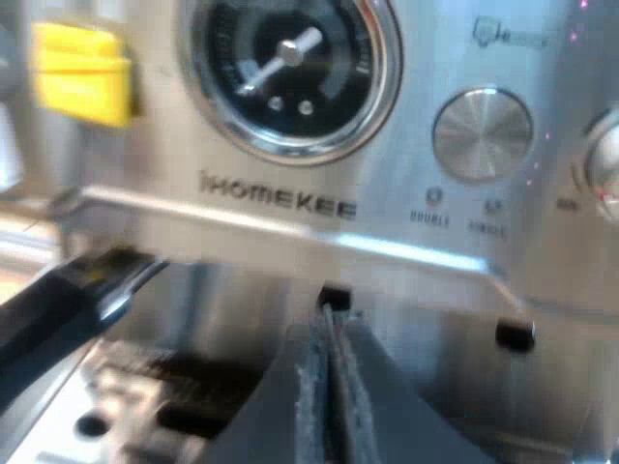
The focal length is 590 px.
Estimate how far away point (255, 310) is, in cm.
32.5
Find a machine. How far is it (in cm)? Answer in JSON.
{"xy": [290, 208], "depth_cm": 15.4}
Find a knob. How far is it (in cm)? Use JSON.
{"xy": [482, 133], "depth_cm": 13.3}
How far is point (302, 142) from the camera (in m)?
0.143
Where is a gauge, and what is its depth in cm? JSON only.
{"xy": [290, 58], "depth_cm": 13.3}
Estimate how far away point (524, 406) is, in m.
0.321
